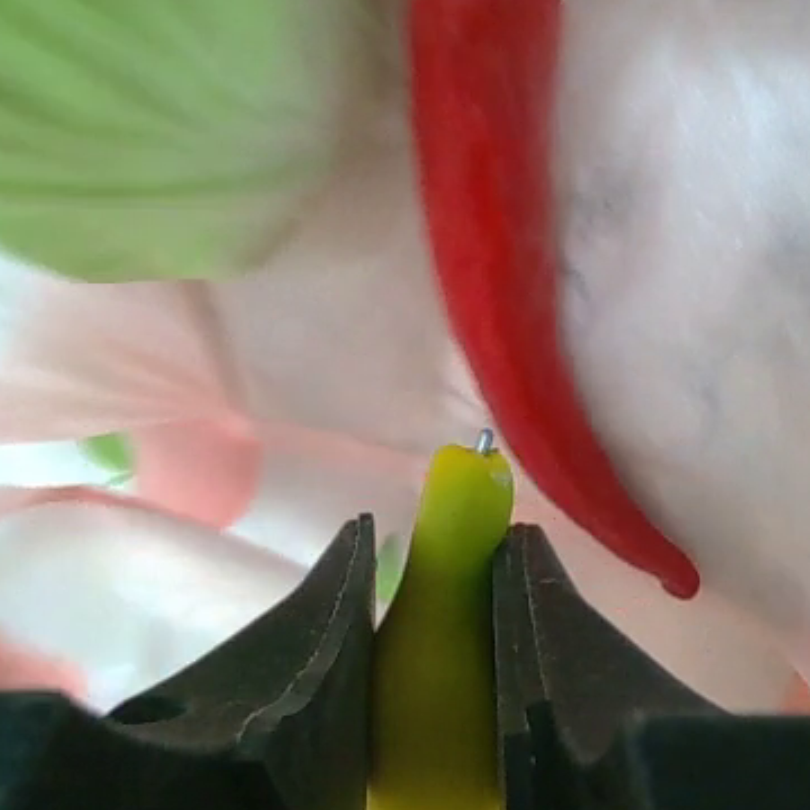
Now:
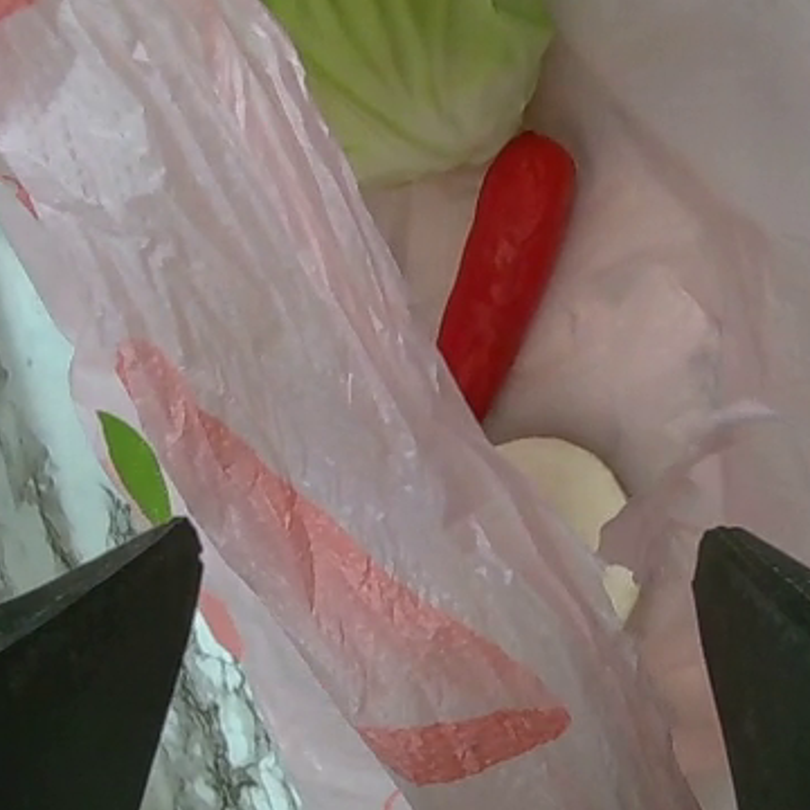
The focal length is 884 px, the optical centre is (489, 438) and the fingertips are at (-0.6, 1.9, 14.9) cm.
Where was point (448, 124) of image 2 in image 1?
[281, 118]
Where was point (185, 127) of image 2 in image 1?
out of view
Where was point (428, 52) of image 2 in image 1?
[174, 52]
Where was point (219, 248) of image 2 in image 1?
out of view
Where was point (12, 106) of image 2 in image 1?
out of view
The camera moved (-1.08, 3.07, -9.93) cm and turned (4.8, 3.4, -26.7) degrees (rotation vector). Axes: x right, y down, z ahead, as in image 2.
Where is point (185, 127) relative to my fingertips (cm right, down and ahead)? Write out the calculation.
Match in image 1: out of view, so can't triangulate
Depth by eye ≈ 13.9 cm
Right of the camera = (x − centre x) × depth / focal length = (185 − 489) × 13.9 / 884 = -4.8 cm
Down from the camera = (y − centre y) × depth / focal length = (127 − 438) × 13.9 / 884 = -4.9 cm
From the fingertips = (right, down, depth) − fingertips = (-4.8, -4.9, 13.9) − (-0.6, 1.9, 14.9) = (-4.2, -6.8, -1.0) cm
If I closed now, would that point be between the fingertips? no
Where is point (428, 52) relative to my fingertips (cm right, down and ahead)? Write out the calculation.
Match in image 1: (174, 52)
Lens distortion: small
Corrected for the turn = (174, 52) rotated by (-4.8, -3.4, 26.7) degrees = (317, 21)
Parallax in x = 317 − 428 = -111 px
Pixels from centre = 317 − 489 = -172 px
Depth = (focal length × move right − pixels from centre × move ahead) / parallax = (884 × (-1.08) − (-172) × (-9.93)) / (-111) = (-954.72 − 1707.96) / (-111) = -2662.68 / (-111) = 24.0 cm
Right of the camera = (x − centre x) × depth / focal length = (428 − 489) × 24.0 / 884 = -1.7 cm
Down from the camera = (y − centre y) × depth / focal length = (52 − 438) × 24.0 / 884 = -10.5 cm
From the fingertips = (right, down, depth) − fingertips = (-1.7, -10.5, 24.0) − (-0.6, 1.9, 14.9) = (-1.1, -12.4, 9.1) cm
If I closed now, would that point be between the fingertips? no
